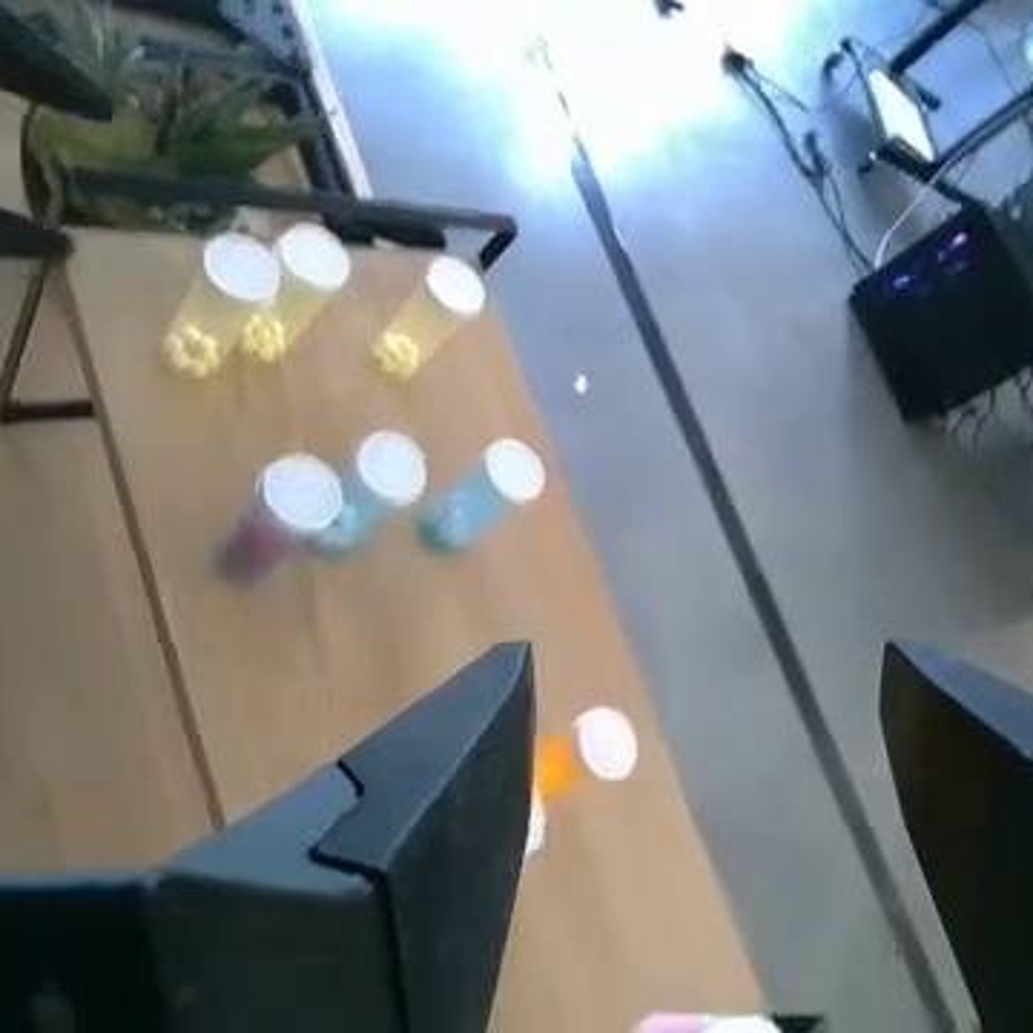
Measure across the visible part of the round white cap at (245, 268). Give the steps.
Real span: about 2.3 cm
Endpoints: (205, 268), (276, 268)
Apparent span = 276 - 205 = 71 px
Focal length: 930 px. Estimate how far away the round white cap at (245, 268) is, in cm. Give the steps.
Distance = focal length * real span / apparent span = 930 * 2.3 / 71 = 30.1 cm
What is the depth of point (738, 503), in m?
2.14
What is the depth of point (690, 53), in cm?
282.2
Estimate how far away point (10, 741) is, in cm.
39.7
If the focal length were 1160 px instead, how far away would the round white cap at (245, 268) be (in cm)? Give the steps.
Distance = focal length * real span / apparent span = 1160 * 2.3 / 71 = 37.6 cm
